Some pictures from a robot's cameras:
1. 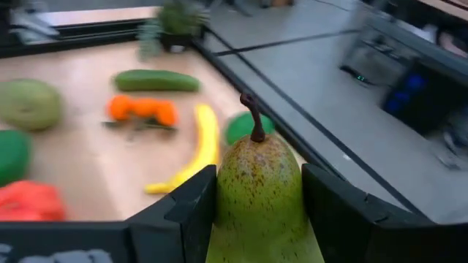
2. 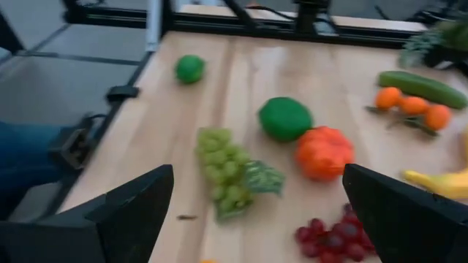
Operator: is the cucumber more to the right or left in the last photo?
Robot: right
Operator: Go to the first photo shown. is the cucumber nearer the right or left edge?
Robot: left
